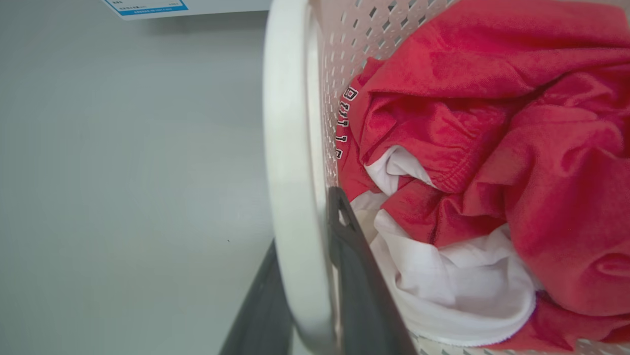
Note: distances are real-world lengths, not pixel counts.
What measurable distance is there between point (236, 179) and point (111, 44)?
0.19 metres

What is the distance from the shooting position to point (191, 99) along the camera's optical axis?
9.74 inches

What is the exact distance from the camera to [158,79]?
0.25m

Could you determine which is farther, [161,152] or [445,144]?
[161,152]

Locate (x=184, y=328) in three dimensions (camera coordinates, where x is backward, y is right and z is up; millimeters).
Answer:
(-213, -117, -135)

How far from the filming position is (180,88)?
24.7cm

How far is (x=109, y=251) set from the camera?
227 mm

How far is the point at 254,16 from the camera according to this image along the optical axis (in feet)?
0.84

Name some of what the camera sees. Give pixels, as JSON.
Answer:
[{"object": "label", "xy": [143, 3]}]

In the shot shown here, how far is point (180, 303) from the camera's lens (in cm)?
21.7

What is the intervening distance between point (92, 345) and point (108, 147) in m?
0.19

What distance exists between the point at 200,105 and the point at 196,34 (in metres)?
0.07

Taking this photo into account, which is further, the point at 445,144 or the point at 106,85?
the point at 106,85

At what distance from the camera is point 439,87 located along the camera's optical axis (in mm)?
162

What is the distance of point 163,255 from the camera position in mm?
227

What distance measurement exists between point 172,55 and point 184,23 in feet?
0.12

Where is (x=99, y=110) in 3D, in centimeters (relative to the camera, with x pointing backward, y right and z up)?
(-24.1, -21.4, 6.7)
